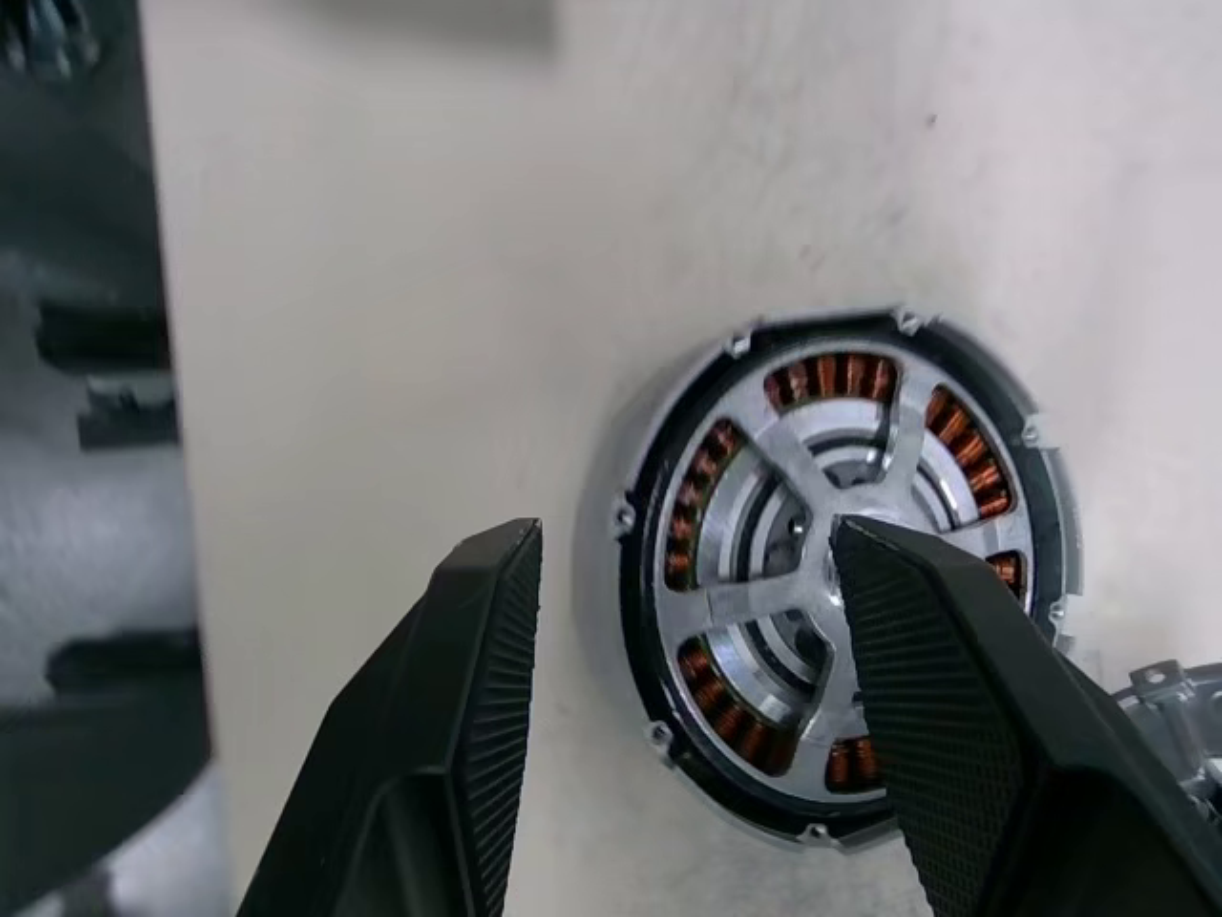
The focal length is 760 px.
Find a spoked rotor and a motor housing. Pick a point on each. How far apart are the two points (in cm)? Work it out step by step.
Spoked rotor: at (762, 614), depth ≈ 13.1 cm
Motor housing: at (648, 572), depth ≈ 13.1 cm
Gap in the image plane ≈ 2.1 cm
Depth gap = 13.1 - 13.1 = 0.0 cm
Straight-line distance = √(gap in the image plane² + depth gap²) = √(2.1² + 0.0²) = 2.1 cm
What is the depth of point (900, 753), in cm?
8.1
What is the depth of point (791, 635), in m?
0.135
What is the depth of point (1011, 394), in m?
0.142
